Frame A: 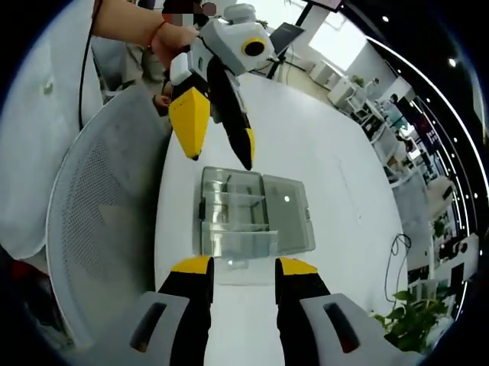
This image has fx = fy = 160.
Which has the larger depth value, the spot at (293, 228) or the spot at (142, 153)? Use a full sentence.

In this photo, of the spot at (293, 228) and the spot at (142, 153), the more distant one is the spot at (293, 228).

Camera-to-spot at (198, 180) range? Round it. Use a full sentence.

The estimated depth of the spot at (198, 180) from the camera is 13 in.

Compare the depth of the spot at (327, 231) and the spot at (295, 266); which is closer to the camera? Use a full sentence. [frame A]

Between the spot at (327, 231) and the spot at (295, 266), the lens is nearest to the spot at (295, 266).

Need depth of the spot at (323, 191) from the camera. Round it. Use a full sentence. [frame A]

Looking through the camera, the spot at (323, 191) is about 17 in away.

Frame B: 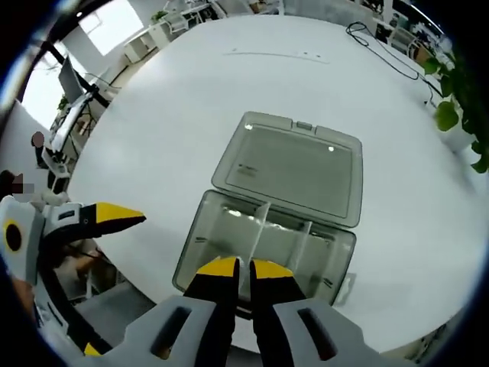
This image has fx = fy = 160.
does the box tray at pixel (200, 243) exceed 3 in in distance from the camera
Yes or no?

yes

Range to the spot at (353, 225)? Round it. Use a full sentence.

Along the camera's viewing axis, the spot at (353, 225) is 5 in out.

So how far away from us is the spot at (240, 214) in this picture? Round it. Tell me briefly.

The spot at (240, 214) sits 8 in from the camera.

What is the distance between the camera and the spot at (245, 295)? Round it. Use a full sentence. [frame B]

The camera sees the spot at (245, 295) at a depth of 6 in.

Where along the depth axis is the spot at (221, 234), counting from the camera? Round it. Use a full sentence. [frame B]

Measured from the camera, the spot at (221, 234) is 7 in away.

